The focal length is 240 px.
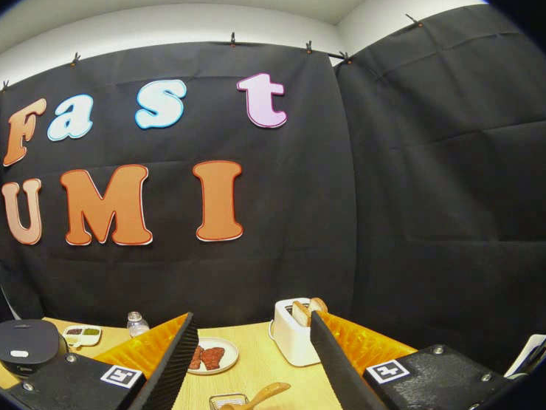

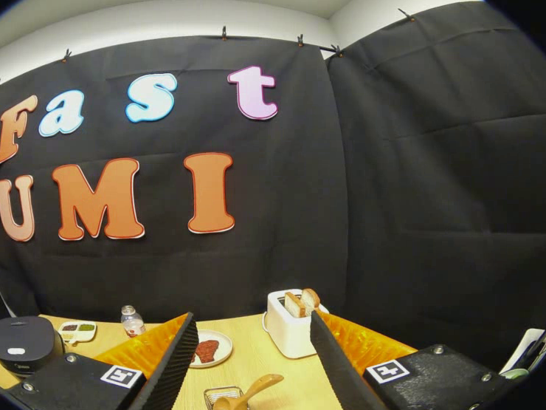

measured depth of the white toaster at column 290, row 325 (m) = 0.50
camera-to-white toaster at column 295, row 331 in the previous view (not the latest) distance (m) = 0.49
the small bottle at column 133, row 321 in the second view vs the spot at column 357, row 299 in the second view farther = spot at column 357, row 299 in the second view
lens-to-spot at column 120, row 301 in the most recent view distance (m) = 0.69
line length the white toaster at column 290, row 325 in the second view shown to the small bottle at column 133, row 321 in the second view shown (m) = 0.42
